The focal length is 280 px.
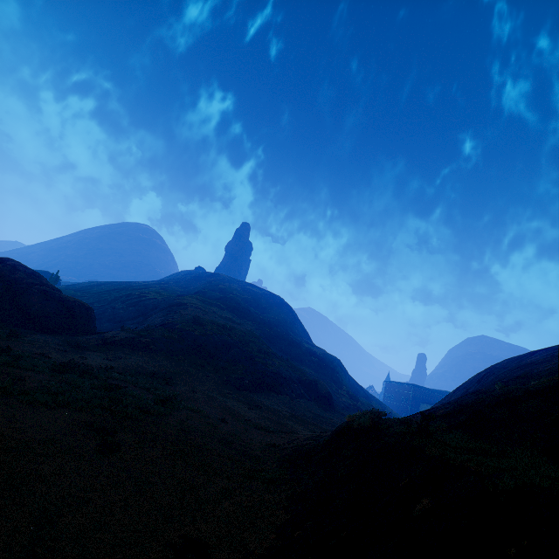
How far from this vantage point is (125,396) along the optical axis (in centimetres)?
1147

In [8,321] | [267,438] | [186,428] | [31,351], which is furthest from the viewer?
[8,321]

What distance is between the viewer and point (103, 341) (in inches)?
928

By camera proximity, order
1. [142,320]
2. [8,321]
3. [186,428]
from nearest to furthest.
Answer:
[186,428], [8,321], [142,320]

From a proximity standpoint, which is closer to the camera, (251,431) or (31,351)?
(251,431)

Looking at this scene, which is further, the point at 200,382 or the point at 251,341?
the point at 251,341

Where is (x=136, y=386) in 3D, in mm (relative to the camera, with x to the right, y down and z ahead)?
(-7397, 5542, 14477)

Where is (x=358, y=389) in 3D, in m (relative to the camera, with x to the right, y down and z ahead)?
(18.81, 26.29, 66.50)

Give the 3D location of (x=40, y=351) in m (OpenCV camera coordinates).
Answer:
(-12.83, 3.87, 15.01)

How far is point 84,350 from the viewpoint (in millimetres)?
19953

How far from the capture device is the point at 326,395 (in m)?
36.7

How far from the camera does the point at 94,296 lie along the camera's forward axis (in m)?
55.9

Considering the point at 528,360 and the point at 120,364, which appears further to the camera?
the point at 528,360

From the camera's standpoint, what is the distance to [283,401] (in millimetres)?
28812

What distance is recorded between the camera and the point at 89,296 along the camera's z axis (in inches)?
2201

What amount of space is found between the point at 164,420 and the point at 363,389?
6723 cm

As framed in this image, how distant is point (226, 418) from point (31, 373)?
8209 millimetres

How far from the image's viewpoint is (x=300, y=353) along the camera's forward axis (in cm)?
5791

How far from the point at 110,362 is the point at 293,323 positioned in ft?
183

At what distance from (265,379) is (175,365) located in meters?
11.0

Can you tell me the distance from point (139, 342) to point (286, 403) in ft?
50.9

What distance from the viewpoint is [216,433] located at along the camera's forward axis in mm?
10711

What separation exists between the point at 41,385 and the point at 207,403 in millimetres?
8390
